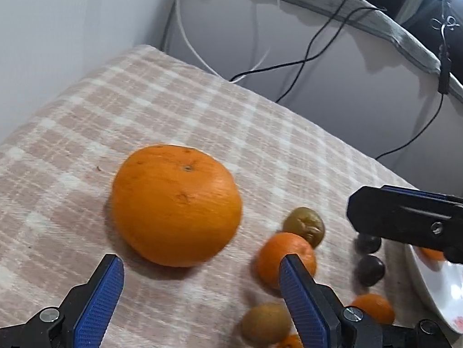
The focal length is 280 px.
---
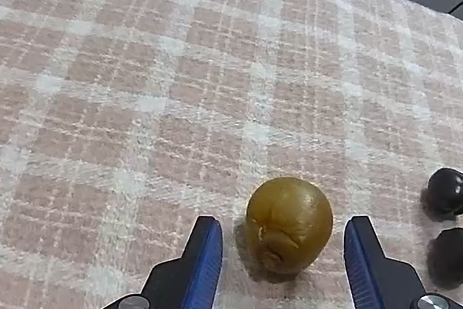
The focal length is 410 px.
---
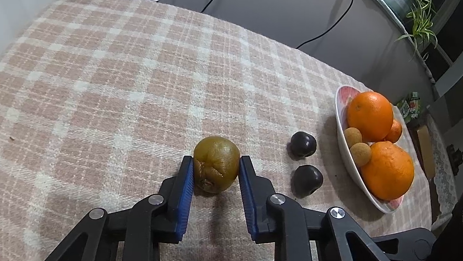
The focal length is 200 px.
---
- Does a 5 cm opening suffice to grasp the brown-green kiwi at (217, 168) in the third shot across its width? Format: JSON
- {"result": true}
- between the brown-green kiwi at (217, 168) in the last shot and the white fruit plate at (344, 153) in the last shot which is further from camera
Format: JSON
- {"result": "white fruit plate"}
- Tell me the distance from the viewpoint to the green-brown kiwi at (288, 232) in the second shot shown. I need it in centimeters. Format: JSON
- {"result_cm": 13.4}
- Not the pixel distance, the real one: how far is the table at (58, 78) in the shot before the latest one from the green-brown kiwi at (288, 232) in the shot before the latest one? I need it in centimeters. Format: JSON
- {"result_cm": 11.9}
